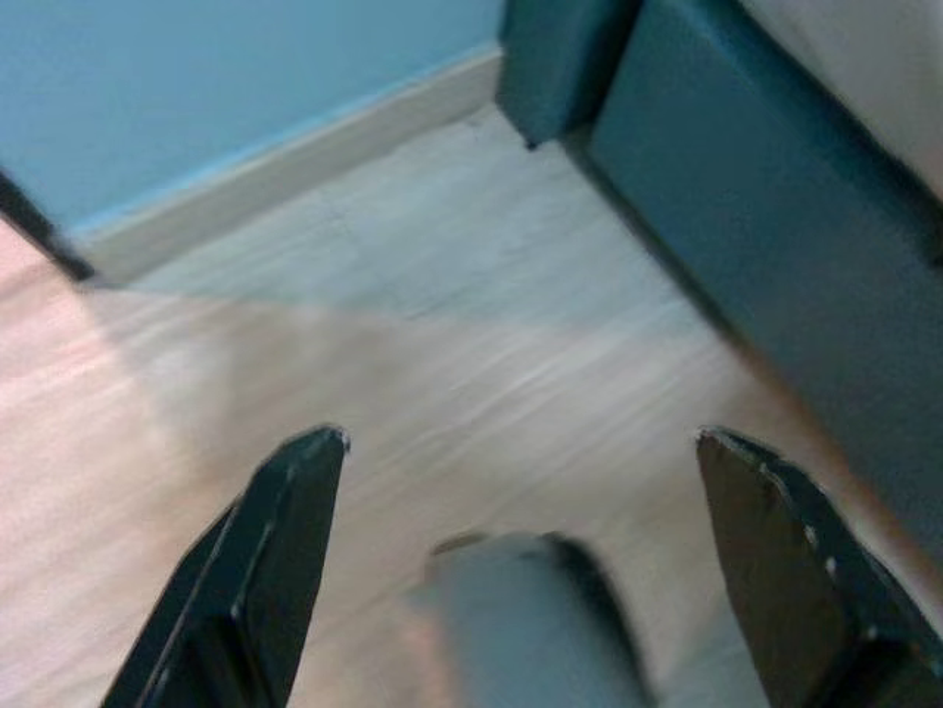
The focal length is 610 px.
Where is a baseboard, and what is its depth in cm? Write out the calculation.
Location: (198, 214)
Edge pixels: (93, 265), (495, 78)
Size in pixels = √((495 - 93)² + (265 - 78)²) = 443 px
True size ≈ 42.4 cm
Depth = focal length × true size / size in pixels = 610 × 42.4 / 443 = 58.4 cm
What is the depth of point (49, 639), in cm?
42.5
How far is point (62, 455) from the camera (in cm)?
47.2
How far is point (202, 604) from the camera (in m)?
0.066
